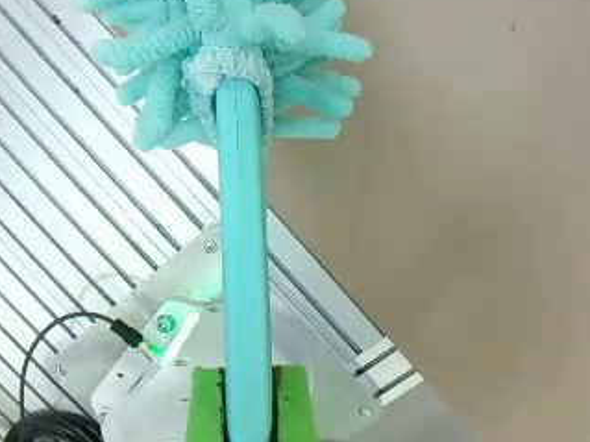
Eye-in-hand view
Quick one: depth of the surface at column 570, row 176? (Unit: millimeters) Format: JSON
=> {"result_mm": 390}
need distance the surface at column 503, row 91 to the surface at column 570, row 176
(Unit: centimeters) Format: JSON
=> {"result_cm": 6.9}
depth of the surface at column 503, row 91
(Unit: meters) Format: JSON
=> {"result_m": 0.377}
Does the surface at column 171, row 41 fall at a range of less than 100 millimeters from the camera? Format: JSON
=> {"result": false}
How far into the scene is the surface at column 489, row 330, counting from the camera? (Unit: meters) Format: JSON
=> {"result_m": 0.429}
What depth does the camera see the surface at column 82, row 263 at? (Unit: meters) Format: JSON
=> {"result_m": 0.596}
